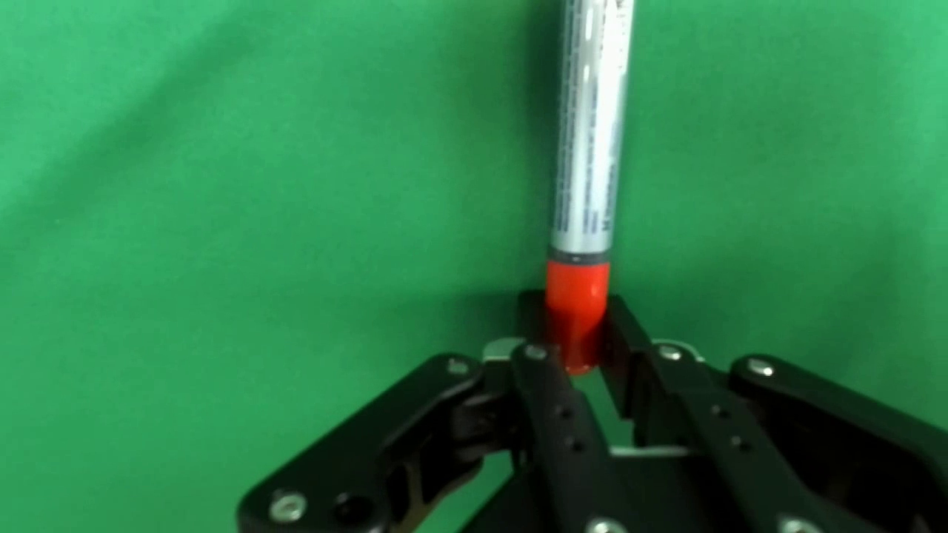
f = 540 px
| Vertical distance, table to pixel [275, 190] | 0 mm. |
